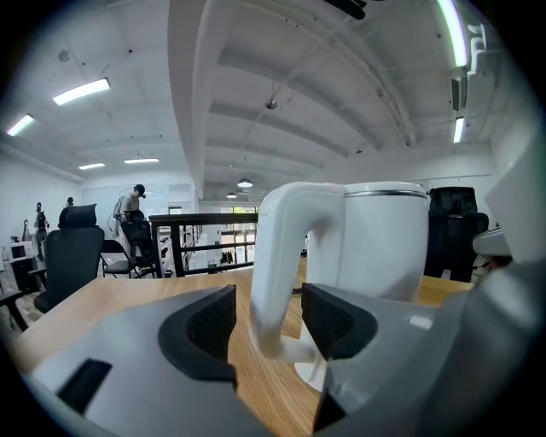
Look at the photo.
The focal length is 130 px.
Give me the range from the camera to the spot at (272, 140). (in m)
roughly 4.17 m
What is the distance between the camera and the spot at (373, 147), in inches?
roughly 145 in
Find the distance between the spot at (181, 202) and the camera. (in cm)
roughly 460 cm
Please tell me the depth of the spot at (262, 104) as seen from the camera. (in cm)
roughly 256 cm
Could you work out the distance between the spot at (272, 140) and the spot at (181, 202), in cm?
roughly 430 cm
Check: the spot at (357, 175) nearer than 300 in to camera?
yep
